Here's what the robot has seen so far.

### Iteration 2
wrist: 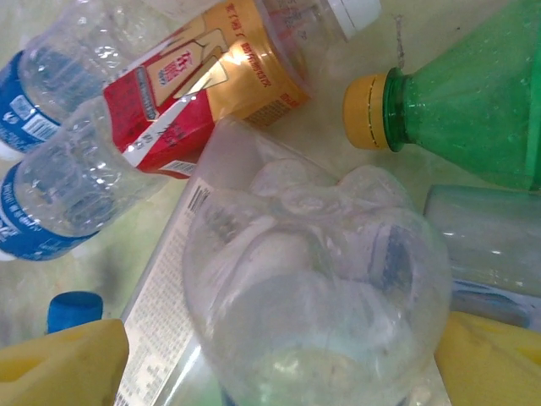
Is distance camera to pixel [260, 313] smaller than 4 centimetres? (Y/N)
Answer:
N
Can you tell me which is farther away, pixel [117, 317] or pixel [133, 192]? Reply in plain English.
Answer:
When pixel [117, 317] and pixel [133, 192] are compared by camera distance, the farther is pixel [117, 317].
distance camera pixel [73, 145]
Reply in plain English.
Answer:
The distance from the camera to pixel [73, 145] is 17.1 centimetres.

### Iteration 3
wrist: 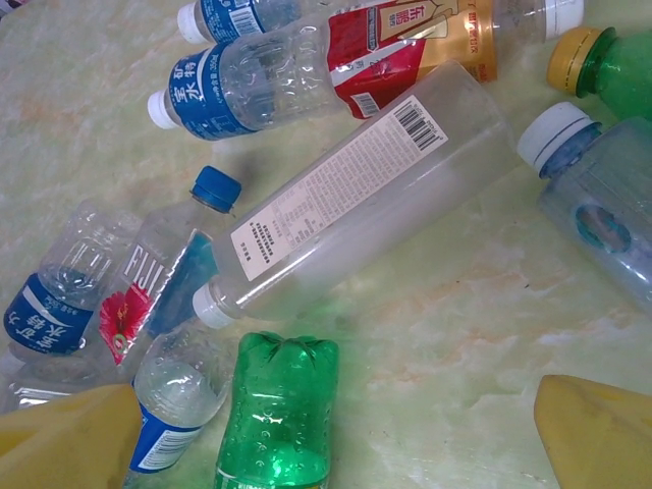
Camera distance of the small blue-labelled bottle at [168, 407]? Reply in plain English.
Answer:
In camera coordinates, the small blue-labelled bottle at [168, 407] has a depth of 23.1 centimetres.
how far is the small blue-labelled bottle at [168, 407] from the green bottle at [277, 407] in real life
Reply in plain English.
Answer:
Straight-line distance, the green bottle at [277, 407] to the small blue-labelled bottle at [168, 407]: 7.7 centimetres.
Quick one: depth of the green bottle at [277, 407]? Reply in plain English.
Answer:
As far as I can tell, the green bottle at [277, 407] is 19.8 centimetres from the camera.

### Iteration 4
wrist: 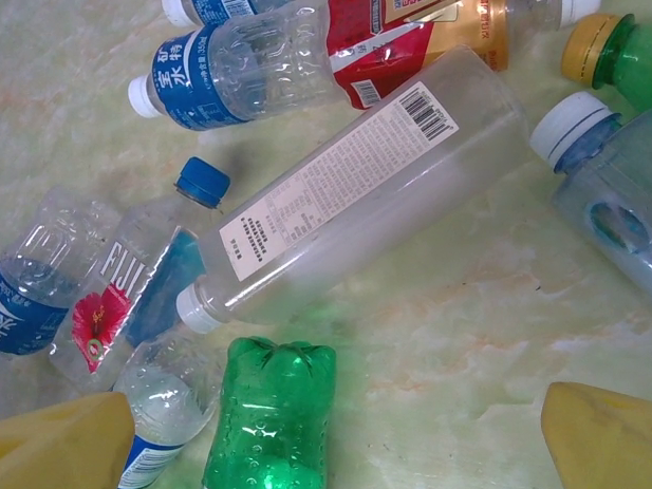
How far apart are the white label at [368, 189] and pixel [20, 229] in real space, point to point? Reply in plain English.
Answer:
From the white label at [368, 189] to pixel [20, 229] it is 37.9 centimetres.
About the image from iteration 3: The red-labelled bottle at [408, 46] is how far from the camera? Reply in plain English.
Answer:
As far as I can tell, the red-labelled bottle at [408, 46] is 21.0 centimetres from the camera.

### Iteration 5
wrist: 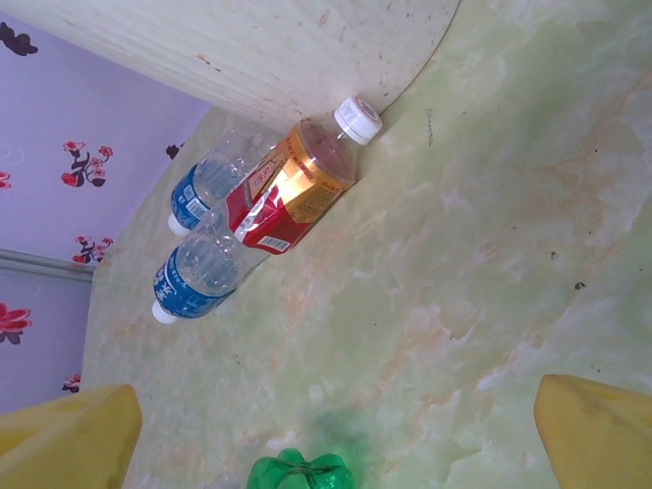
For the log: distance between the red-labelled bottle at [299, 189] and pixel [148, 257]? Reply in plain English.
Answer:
A string stretched from the red-labelled bottle at [299, 189] to pixel [148, 257] would measure 41.0 centimetres.
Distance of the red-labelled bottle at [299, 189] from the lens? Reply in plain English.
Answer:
The distance from the camera to the red-labelled bottle at [299, 189] is 26.6 centimetres.
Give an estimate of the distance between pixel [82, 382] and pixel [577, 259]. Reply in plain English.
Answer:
Pixel [82, 382] and pixel [577, 259] are 77.1 centimetres apart.
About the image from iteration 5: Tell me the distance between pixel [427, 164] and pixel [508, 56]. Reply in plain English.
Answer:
A string stretched from pixel [427, 164] to pixel [508, 56] would measure 7.5 centimetres.

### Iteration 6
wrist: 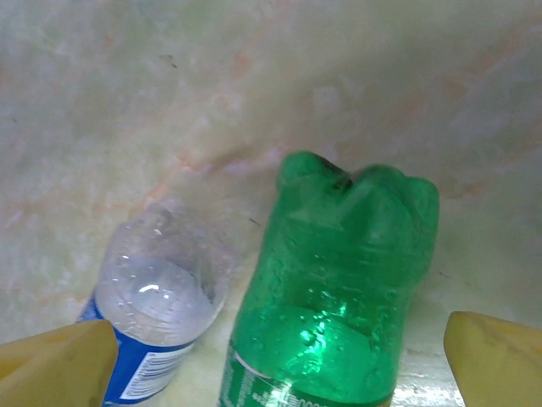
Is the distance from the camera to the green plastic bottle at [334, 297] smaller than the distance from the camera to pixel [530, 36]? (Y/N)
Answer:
Y
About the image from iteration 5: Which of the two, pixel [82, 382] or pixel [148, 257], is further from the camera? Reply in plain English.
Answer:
Ranking pixel [82, 382] and pixel [148, 257] by depth, the farther comes out as pixel [82, 382].
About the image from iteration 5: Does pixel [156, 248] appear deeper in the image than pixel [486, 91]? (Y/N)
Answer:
Y
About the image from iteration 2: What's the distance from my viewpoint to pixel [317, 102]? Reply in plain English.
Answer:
The camera sees pixel [317, 102] at a depth of 17.0 centimetres.
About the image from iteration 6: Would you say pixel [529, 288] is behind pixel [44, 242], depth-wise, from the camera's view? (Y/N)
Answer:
N
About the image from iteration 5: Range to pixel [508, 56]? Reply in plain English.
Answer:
Pixel [508, 56] sits 22.7 centimetres from the camera.
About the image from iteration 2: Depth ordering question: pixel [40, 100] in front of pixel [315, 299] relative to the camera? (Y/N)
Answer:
N
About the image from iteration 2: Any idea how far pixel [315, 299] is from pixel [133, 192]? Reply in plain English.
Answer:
From pixel [315, 299] to pixel [133, 192] it is 13.7 centimetres.
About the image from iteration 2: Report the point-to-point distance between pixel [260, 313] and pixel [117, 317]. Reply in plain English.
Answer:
The estimated distance from pixel [117, 317] to pixel [260, 313] is 20.3 centimetres.
